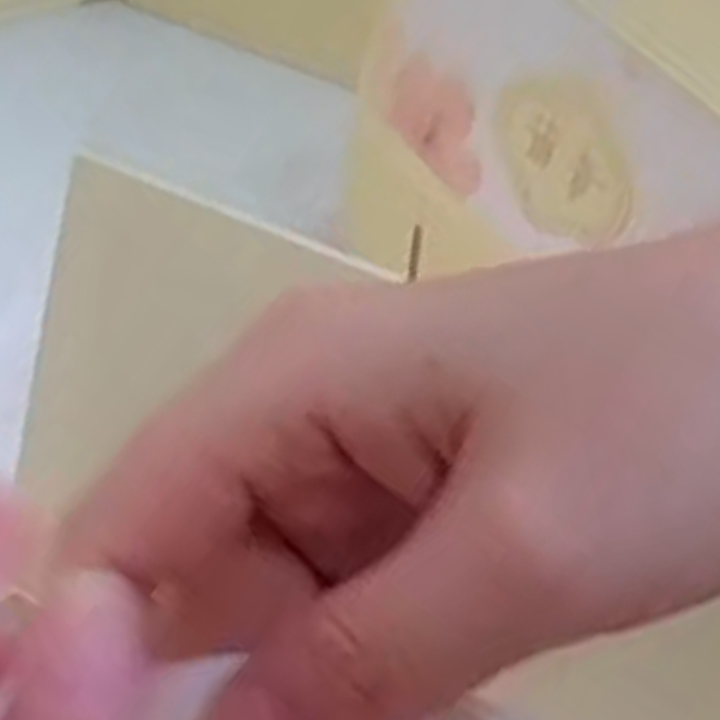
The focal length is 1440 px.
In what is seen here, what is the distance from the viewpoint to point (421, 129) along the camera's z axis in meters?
0.404

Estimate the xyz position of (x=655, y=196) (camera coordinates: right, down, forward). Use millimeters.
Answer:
(69, -38, 341)

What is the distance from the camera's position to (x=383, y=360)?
0.576ft

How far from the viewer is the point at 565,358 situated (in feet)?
0.564

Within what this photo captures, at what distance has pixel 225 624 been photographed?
0.631 ft

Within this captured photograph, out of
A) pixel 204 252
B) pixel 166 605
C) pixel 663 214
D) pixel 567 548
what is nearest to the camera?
pixel 567 548

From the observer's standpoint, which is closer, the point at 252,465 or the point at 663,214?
the point at 252,465

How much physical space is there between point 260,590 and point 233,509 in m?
0.019

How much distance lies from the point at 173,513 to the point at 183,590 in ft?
0.056

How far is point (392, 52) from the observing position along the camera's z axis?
1.334 ft

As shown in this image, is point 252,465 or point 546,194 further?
point 546,194

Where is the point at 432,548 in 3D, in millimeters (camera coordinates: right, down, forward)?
(8, 22, 171)

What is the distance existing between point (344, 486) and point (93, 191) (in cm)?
11.8

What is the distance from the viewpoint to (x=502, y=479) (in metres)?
0.168

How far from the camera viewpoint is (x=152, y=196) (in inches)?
10.75

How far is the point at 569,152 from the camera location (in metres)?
0.361

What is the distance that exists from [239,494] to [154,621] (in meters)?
0.024

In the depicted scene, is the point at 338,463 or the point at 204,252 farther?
the point at 204,252

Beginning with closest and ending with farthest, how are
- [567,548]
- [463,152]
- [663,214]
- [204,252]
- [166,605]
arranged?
[567,548]
[166,605]
[204,252]
[663,214]
[463,152]

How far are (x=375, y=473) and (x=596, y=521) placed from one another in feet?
0.094

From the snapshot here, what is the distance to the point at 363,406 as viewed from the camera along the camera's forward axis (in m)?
0.175

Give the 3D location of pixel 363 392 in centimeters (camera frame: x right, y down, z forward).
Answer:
(0.0, 0.4, 17.5)

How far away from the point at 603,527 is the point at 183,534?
51mm
